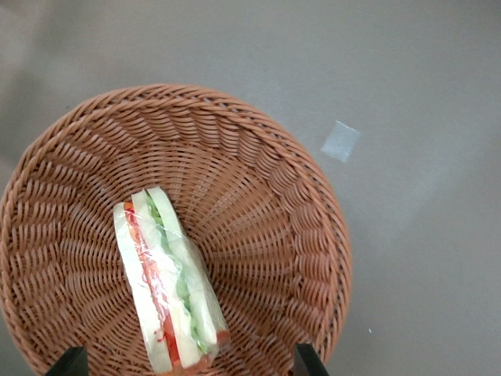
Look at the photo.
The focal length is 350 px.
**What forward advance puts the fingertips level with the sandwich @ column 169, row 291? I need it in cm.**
~7.6 cm.

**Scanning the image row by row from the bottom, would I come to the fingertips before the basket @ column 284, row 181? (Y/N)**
Y.

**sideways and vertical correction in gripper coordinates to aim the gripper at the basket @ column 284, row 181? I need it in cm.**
Right: 7.0 cm and up: 6.4 cm.

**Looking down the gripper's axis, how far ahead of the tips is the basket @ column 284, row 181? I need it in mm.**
~135 mm.

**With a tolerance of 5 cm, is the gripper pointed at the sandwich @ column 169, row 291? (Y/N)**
Y.

